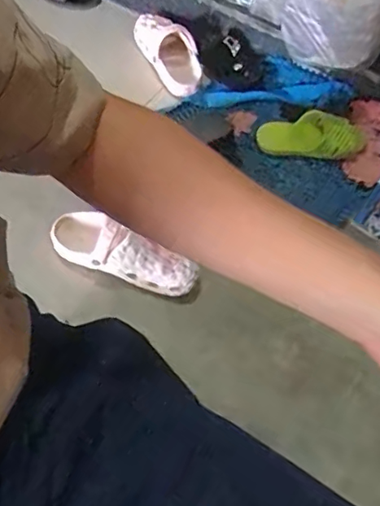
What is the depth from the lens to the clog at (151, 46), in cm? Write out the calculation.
Edges: (140, 14), (194, 93)
Real size across the line of sight ≈ 22.8 cm
Apparent size = √((194 − 140)² + (93 − 14)²) = 96 px
Focal length ≈ 530 px
Depth = focal length × real size ÷ apparent size = 530 × 22.8 ÷ 96 = 125.9 cm
